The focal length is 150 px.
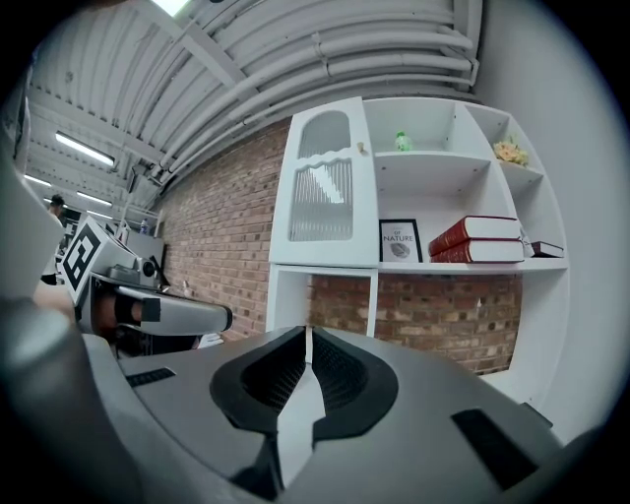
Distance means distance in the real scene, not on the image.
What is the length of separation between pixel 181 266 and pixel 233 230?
0.886 m

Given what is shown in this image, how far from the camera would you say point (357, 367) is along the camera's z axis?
59mm

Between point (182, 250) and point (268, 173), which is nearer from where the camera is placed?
point (268, 173)

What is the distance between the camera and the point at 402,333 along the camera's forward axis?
0.506m

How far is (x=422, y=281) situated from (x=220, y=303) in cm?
117.2

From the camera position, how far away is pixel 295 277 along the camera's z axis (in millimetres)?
524

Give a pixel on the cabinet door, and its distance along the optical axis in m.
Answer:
[322,192], 0.397 m

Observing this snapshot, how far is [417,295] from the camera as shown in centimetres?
50.7

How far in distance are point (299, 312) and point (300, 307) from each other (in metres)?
0.020

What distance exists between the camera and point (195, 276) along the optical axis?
3.573ft

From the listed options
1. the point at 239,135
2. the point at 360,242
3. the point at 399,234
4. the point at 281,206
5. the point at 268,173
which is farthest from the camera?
the point at 239,135

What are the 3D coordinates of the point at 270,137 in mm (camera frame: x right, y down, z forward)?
(-349, -962, 1014)

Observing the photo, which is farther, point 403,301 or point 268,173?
point 268,173

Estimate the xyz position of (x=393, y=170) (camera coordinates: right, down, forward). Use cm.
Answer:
(25.6, -26.5, 40.2)

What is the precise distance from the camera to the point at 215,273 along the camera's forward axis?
977 millimetres

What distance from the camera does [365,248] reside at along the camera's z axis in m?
0.323

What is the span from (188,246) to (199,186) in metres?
0.700

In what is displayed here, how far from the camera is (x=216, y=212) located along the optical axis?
1.094 m
